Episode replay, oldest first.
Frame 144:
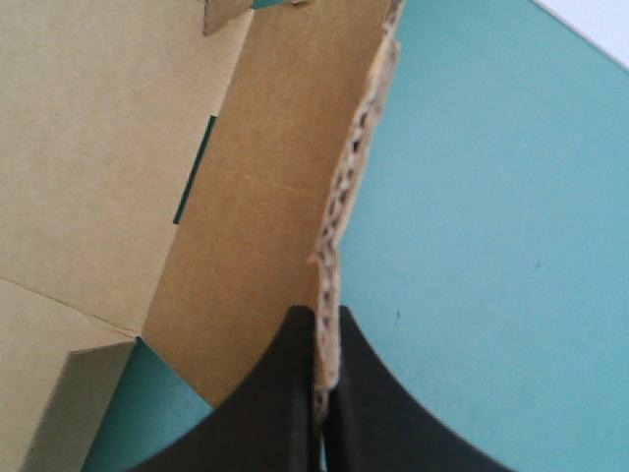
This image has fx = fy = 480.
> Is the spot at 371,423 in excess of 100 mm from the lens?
no
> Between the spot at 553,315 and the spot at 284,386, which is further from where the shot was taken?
the spot at 553,315
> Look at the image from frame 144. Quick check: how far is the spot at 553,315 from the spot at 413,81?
around 159 mm
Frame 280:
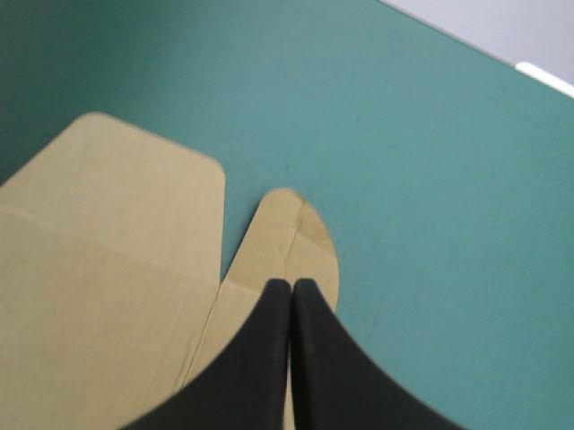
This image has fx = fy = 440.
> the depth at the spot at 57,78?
around 361 mm
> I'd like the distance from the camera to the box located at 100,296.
around 336 mm
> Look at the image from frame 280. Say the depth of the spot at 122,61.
around 376 mm
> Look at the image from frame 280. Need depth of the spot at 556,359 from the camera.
around 416 mm
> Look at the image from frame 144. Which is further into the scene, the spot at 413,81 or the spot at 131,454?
the spot at 413,81
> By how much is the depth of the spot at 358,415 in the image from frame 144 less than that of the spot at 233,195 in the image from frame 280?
301 mm
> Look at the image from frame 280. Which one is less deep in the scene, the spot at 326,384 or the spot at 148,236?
the spot at 326,384
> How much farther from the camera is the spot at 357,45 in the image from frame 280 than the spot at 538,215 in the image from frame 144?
147 mm
